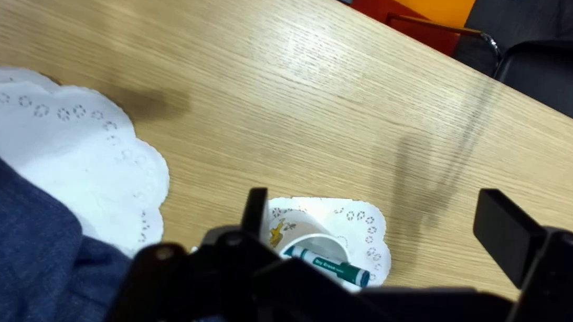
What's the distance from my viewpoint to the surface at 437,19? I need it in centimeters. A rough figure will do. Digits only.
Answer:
131
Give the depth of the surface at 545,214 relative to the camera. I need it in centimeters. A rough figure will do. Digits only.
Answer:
65
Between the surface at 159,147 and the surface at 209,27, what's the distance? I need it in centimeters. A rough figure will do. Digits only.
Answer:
15
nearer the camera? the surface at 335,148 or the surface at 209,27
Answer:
surface at 209,27
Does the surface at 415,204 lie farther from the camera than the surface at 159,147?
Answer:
Yes
